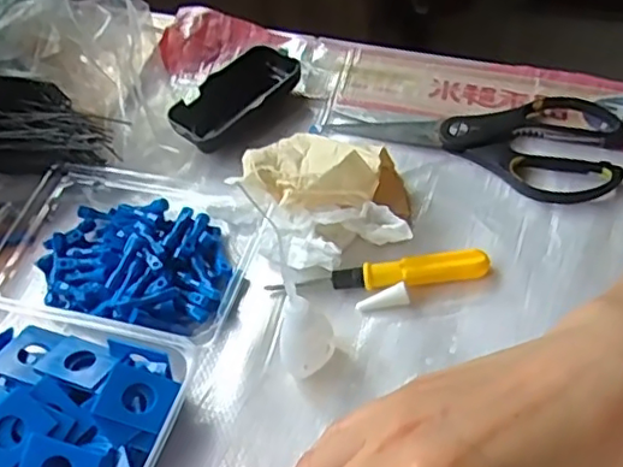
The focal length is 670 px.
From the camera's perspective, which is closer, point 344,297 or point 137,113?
point 344,297

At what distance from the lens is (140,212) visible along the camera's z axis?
1.613 ft

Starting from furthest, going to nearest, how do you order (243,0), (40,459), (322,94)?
(243,0) > (322,94) > (40,459)

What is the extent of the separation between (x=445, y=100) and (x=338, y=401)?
0.271 meters

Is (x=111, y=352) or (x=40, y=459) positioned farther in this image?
(x=111, y=352)

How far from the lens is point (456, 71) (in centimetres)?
56.4

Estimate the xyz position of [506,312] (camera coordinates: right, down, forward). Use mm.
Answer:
(125, 50, 417)

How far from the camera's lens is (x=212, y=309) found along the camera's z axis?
1.437 ft

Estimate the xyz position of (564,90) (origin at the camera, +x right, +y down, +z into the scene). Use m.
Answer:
(0.205, -0.115, 0.536)

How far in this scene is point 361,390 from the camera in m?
0.399

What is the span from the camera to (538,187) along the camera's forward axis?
1.582ft

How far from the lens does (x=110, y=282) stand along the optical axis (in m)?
0.456

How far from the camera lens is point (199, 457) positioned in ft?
1.289

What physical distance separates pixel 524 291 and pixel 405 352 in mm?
87

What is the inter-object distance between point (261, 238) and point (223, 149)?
108 millimetres

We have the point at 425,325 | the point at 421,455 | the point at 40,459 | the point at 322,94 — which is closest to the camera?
the point at 421,455

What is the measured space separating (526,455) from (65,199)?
1.340 feet

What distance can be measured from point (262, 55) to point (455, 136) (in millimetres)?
179

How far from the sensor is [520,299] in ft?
1.379

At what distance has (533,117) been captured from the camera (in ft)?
1.698

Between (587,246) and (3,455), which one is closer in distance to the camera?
(3,455)

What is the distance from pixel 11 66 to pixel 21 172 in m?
0.115

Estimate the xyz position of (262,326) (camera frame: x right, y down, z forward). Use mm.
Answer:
(-31, 60, 435)
